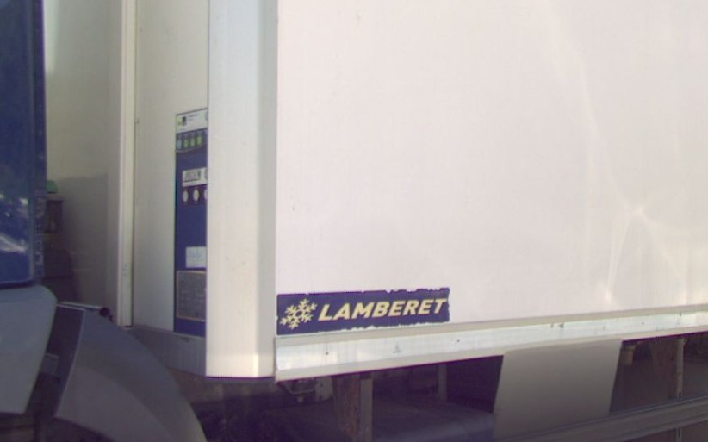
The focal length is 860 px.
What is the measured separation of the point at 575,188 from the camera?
278 cm

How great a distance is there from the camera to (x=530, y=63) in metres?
2.65

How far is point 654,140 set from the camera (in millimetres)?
3075

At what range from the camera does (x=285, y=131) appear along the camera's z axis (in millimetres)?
2004

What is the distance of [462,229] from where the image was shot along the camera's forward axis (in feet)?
8.07

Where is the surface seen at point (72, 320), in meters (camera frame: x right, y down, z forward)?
(-0.82, 0.28, 2.51)

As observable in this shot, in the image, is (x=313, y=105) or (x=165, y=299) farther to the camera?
(x=165, y=299)

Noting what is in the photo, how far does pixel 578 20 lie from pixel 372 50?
3.09 ft

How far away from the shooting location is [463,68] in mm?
2431

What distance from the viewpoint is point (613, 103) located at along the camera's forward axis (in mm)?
2919

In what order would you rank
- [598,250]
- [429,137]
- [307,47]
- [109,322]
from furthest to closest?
1. [598,250]
2. [109,322]
3. [429,137]
4. [307,47]

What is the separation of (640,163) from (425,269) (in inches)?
42.7

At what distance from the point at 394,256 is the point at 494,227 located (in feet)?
1.33

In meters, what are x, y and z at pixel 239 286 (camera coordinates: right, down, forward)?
(-0.28, 0.16, 2.14)

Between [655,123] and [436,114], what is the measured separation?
3.57ft

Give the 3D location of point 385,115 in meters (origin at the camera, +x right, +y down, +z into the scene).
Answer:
(0.08, -0.26, 2.19)

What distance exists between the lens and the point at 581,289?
2791 mm

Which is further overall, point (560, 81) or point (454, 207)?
point (560, 81)

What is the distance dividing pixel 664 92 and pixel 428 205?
130 centimetres

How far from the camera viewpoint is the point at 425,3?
2.34 meters

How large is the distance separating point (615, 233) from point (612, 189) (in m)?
0.15

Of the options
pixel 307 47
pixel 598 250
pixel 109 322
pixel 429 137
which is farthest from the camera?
pixel 598 250
